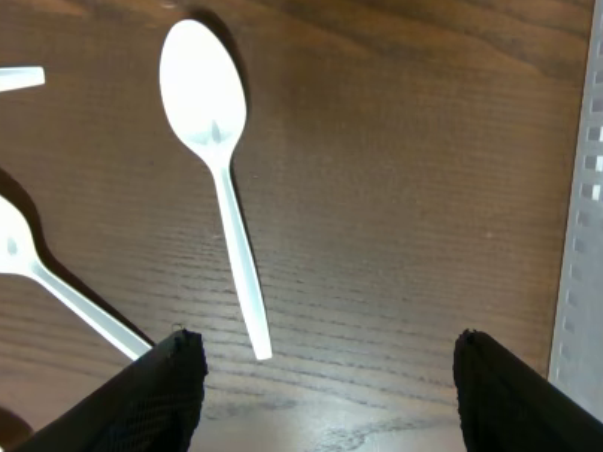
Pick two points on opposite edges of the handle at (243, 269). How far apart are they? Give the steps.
Real size: about 10.1 cm
Endpoints: (220, 167), (264, 359)
Size in pixels = sqrt((264 - 220)^2 + (359 - 167)^2) = 197 px
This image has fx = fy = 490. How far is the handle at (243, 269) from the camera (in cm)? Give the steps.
Depth = focal length * real size / size in pixels = 490 * 10.1 / 197 = 25.1 cm
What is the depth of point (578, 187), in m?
0.240
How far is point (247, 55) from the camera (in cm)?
23.3
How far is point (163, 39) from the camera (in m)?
0.231
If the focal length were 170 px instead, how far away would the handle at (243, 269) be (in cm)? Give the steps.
Depth = focal length * real size / size in pixels = 170 * 10.1 / 197 = 8.7 cm
